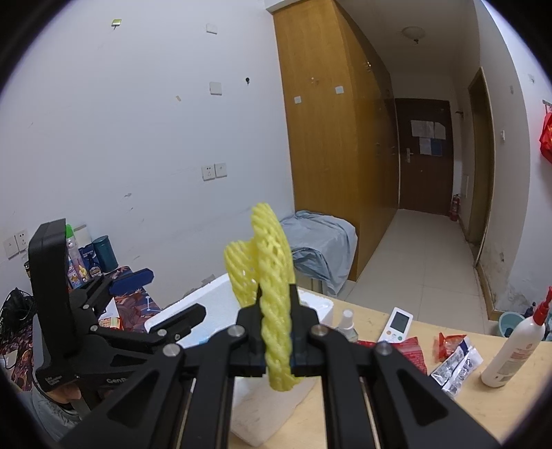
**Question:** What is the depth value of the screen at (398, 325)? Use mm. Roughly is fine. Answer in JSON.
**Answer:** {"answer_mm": 333}

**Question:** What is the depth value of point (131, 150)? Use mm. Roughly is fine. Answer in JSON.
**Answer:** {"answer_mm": 759}

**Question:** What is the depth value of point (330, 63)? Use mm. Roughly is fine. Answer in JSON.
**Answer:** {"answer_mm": 1135}

